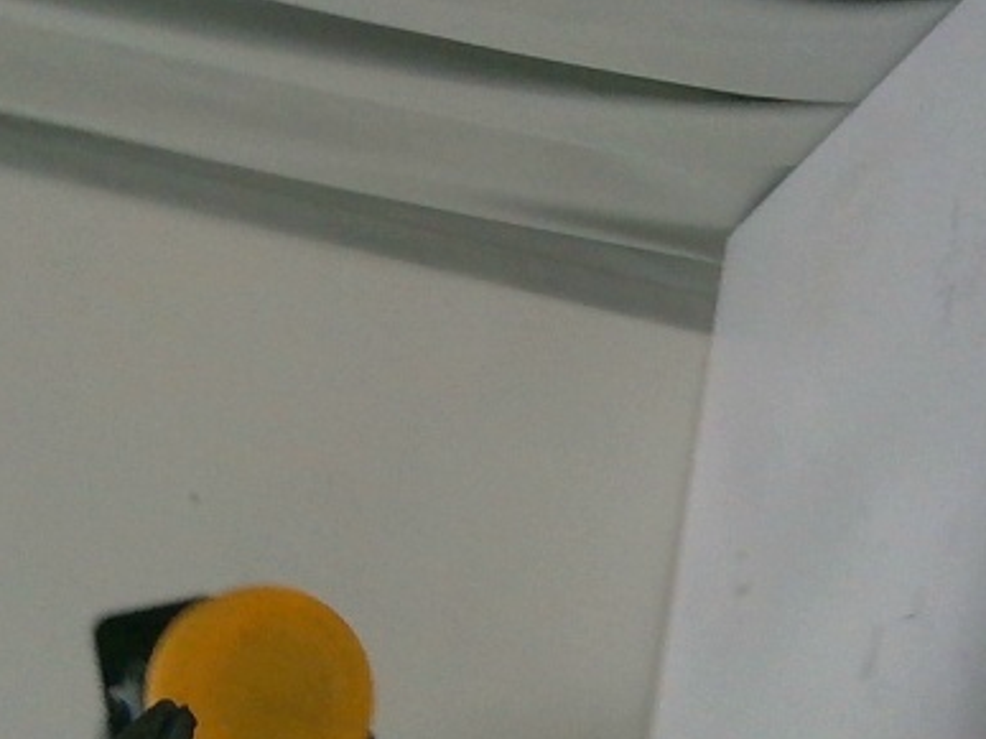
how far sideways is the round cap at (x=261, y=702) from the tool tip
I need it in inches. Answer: left by 1.9
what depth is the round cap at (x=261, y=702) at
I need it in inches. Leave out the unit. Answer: 7.2
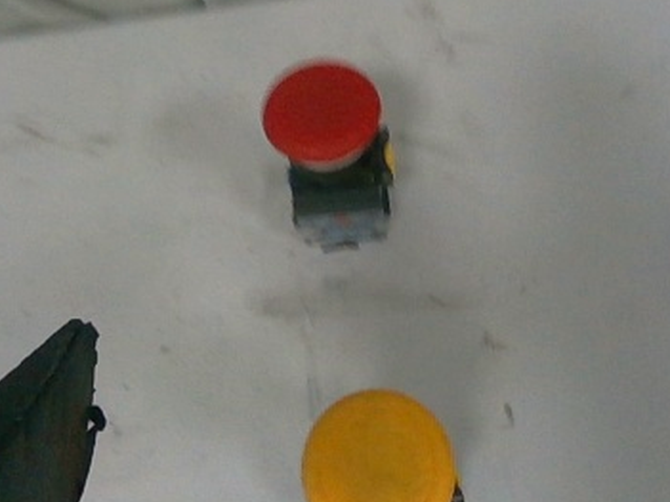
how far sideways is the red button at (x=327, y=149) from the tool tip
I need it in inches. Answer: left by 0.2
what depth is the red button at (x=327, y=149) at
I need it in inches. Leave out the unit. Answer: 9.2
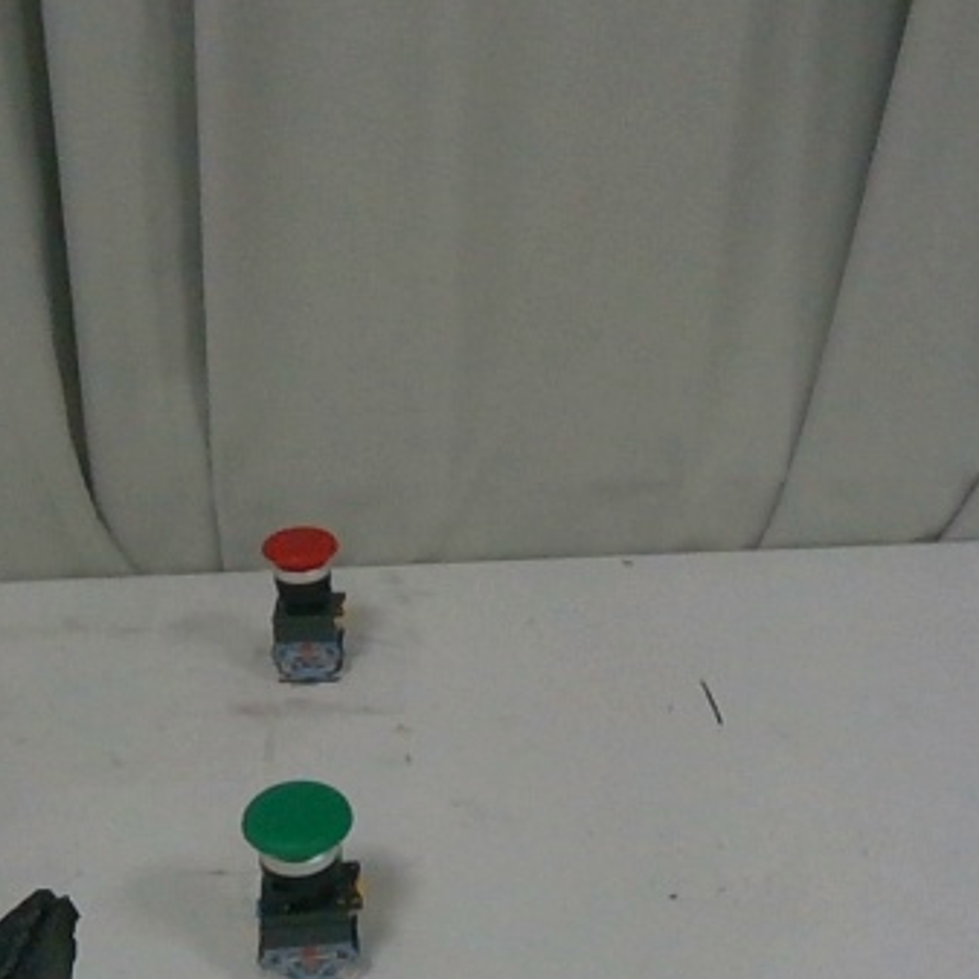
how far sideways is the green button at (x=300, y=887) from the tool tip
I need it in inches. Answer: left by 1.8
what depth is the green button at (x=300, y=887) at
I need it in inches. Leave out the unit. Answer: 15.7
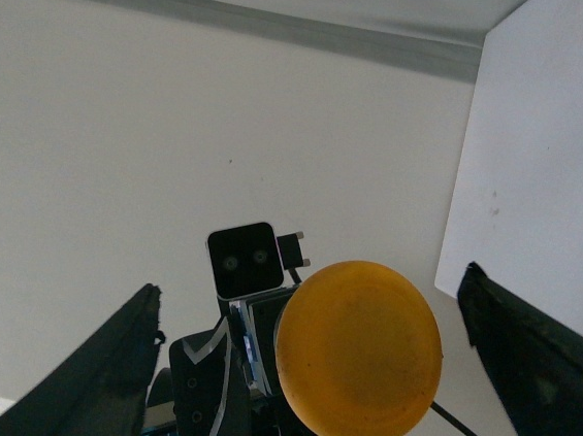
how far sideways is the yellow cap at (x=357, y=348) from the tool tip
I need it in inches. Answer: right by 0.5
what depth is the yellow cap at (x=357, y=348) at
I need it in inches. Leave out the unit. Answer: 3.5
